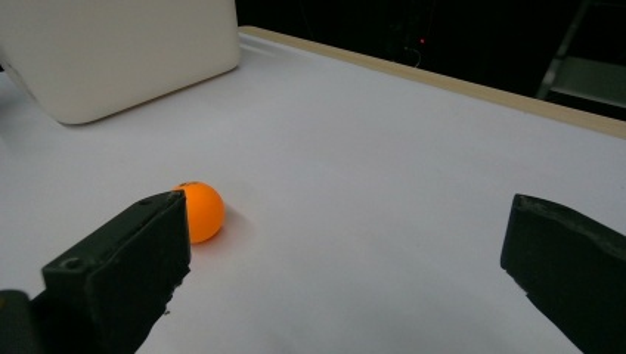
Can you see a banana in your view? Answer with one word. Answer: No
If I'm looking through this camera, how far away is point (217, 310)? Answer: 181 mm
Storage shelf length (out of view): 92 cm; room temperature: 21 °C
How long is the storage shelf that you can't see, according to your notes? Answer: The storage shelf is 92 cm long.
Need depth of the ball located at (200, 211) from the camera. Answer: 197 mm
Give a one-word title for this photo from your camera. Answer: Ball
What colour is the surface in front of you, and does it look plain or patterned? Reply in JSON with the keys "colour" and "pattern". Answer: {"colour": "white", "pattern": "plain"}
